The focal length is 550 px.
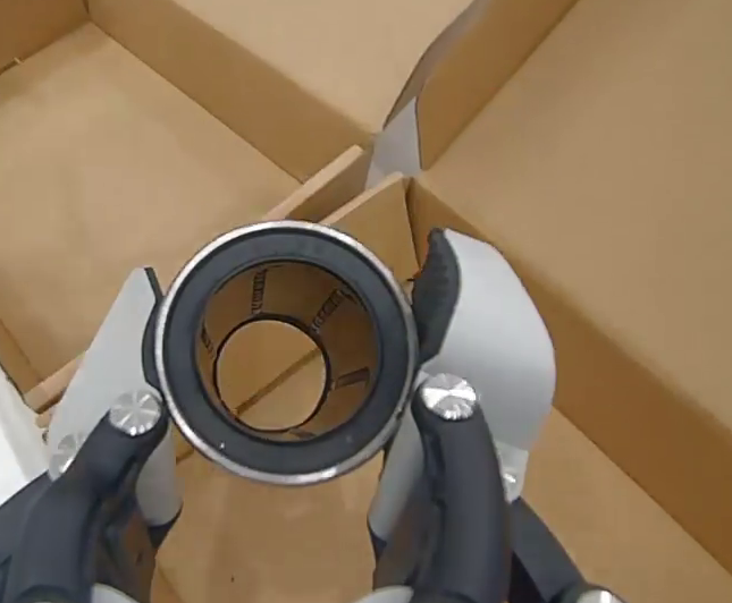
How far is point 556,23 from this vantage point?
24.6 centimetres

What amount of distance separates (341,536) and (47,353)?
18.8 centimetres

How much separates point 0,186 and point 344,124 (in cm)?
24.2

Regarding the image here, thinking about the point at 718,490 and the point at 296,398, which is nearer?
the point at 718,490

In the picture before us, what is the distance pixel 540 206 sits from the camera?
0.25m

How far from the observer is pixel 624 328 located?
9.21 inches

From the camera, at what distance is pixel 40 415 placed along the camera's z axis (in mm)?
205

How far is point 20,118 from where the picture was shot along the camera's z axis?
35.8 cm

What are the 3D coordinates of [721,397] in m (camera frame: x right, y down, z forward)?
(0.131, 0.035, 0.220)

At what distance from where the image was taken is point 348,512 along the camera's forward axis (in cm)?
26.1

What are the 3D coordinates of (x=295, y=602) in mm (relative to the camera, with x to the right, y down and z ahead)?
(-32, 134, 243)

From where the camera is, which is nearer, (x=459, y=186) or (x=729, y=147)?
(x=729, y=147)

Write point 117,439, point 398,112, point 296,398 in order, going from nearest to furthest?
1. point 117,439
2. point 398,112
3. point 296,398

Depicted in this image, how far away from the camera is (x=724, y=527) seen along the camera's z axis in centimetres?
24.8

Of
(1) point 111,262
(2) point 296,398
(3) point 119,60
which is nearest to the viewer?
(2) point 296,398

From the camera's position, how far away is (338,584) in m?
0.25

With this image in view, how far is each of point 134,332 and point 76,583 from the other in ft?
0.16

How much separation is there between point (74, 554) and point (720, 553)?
28.3 centimetres

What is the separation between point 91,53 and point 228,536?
14.68 inches

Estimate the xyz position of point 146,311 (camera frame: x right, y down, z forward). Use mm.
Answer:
(-44, 2, 104)

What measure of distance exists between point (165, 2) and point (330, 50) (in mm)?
131

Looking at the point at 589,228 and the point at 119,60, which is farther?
the point at 119,60

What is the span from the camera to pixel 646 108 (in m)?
0.23
